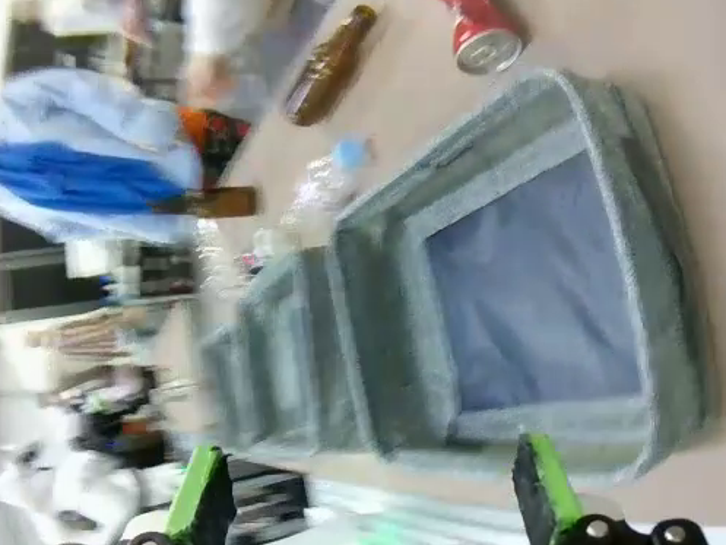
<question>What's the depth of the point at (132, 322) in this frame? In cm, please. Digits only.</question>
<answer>462.7</answer>
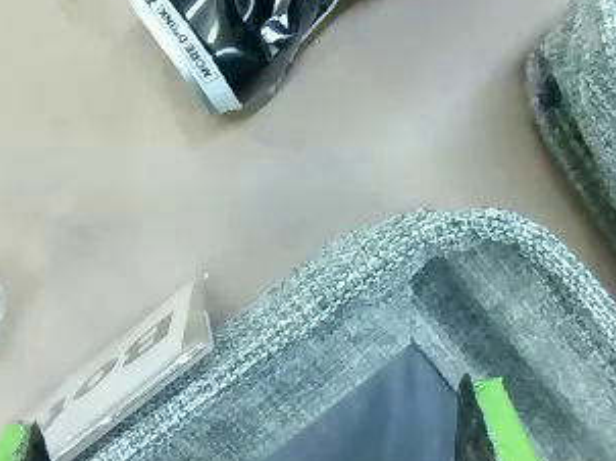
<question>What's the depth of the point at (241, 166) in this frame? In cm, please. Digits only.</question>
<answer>25.3</answer>
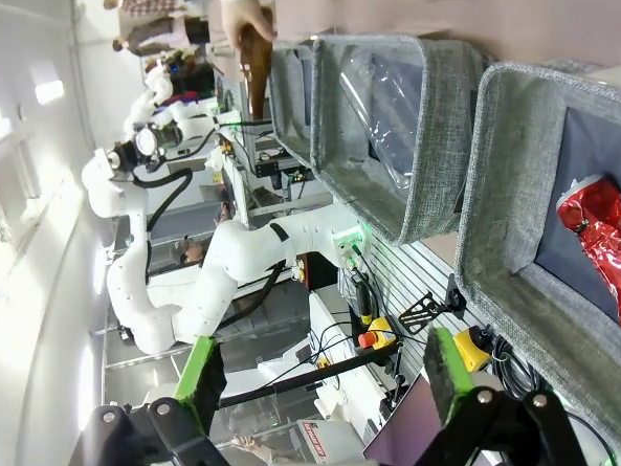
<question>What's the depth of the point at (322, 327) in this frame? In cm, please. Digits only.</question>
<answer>122.4</answer>
